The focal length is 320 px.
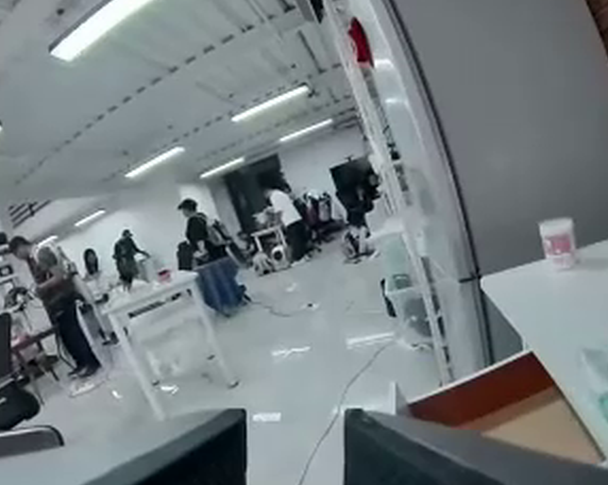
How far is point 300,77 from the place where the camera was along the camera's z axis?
423.1 centimetres

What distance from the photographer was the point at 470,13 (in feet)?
2.013

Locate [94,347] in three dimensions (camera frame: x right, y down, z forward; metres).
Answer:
(-2.339, 1.166, 3.069)

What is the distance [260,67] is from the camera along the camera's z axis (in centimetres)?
375.6

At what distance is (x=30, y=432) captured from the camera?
0.132 metres

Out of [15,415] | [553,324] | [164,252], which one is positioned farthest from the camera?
[164,252]

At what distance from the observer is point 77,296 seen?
10.066 feet

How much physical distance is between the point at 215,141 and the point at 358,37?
380.2 centimetres

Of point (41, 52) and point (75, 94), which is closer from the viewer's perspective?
point (41, 52)

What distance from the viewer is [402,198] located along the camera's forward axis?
4.003 ft

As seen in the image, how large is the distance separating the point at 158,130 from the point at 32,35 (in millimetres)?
2428

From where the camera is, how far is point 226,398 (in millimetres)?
1831

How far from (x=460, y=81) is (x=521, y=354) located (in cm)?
58.2

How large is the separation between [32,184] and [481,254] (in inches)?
204.30

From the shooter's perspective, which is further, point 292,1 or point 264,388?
point 292,1

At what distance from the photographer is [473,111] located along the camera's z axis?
655 mm

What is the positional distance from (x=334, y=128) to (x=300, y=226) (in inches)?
58.31

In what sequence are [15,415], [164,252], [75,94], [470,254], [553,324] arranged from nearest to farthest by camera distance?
[553,324] < [470,254] < [15,415] < [75,94] < [164,252]

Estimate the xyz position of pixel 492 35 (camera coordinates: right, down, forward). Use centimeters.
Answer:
(43.1, -47.5, 61.4)

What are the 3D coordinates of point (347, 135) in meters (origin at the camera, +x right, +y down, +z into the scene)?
(0.623, -1.523, 4.441)

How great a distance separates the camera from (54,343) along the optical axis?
3.115m

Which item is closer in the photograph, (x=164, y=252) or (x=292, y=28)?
(x=292, y=28)

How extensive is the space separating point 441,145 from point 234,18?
304.1cm
